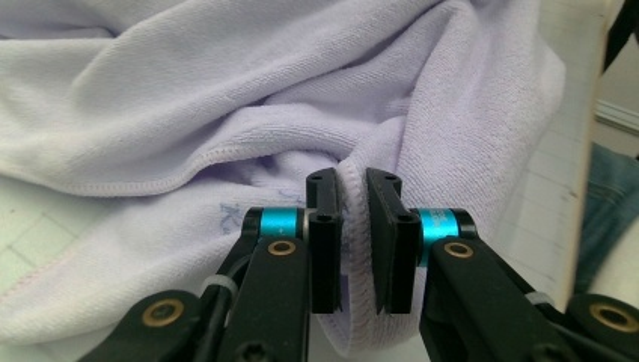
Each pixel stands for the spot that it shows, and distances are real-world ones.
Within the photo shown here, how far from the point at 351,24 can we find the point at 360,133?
2.17 inches

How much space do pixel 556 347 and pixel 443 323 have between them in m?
0.023

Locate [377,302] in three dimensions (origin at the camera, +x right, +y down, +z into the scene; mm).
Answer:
(16, 33, 88)

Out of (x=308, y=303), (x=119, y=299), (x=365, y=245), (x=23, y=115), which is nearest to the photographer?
(x=308, y=303)

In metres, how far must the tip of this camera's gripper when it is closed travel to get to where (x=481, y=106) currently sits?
0.075

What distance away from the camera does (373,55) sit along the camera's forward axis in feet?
0.554

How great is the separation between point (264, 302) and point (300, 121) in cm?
11.2

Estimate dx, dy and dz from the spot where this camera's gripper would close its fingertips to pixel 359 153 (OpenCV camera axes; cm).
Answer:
(0.7, -1.9, 2.4)

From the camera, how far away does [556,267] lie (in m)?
0.160

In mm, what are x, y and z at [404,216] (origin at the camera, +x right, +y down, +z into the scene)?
(21, 9, 79)

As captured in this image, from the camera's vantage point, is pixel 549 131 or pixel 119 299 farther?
pixel 549 131

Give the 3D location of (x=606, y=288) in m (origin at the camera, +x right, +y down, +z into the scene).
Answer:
(0.209, 0.078, 0.236)

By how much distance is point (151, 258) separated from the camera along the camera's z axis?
0.136 m

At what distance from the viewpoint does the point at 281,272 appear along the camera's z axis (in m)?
0.065

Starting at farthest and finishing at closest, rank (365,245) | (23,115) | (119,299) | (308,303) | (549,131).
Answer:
(549,131)
(23,115)
(119,299)
(365,245)
(308,303)

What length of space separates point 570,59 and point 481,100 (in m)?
0.170

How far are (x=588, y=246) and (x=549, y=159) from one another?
0.130m

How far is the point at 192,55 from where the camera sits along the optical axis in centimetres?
17.6

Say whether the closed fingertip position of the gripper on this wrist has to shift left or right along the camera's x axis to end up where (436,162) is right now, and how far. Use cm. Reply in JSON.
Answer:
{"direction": "right", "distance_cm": 3.6}

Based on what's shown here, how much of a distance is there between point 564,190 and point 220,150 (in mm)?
188

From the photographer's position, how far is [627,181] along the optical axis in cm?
28.8

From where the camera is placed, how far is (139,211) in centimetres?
16.2

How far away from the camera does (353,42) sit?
163 mm

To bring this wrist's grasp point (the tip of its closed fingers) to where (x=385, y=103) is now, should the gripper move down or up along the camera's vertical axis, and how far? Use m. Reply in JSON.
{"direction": "up", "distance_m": 0.048}

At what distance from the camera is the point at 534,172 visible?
190mm

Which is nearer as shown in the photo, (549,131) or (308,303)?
(308,303)
